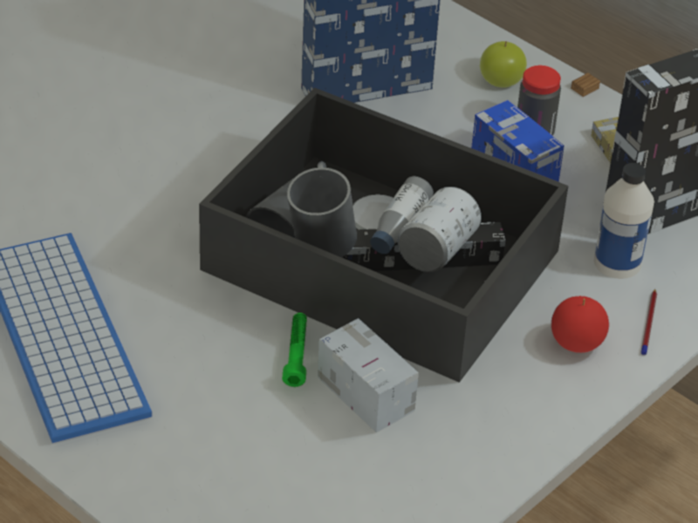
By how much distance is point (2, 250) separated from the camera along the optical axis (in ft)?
8.661

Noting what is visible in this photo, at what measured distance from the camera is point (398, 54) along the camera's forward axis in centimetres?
290.2

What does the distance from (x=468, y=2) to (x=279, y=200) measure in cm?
80.7

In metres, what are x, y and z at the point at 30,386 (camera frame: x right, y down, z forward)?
(-0.406, 0.159, 2.473)

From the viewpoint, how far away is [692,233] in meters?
2.751

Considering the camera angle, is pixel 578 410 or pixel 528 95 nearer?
pixel 578 410

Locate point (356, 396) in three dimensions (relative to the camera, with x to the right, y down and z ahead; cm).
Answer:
(0.9, 17.0, 244.7)

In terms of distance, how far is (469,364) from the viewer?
8.291 feet

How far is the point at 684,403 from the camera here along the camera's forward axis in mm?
3388

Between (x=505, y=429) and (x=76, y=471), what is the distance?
21.25 inches

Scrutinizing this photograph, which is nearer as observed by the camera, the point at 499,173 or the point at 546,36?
the point at 499,173

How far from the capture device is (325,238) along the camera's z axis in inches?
100.20

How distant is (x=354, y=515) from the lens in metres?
2.345

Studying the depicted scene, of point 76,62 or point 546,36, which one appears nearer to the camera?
point 76,62

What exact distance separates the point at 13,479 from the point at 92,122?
26.44 inches

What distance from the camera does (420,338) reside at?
250.4cm

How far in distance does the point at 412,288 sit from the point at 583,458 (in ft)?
0.994

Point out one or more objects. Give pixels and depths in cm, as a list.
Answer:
- keyboard [66,340]: 252.3 cm
- block [585,84]: 296.8 cm
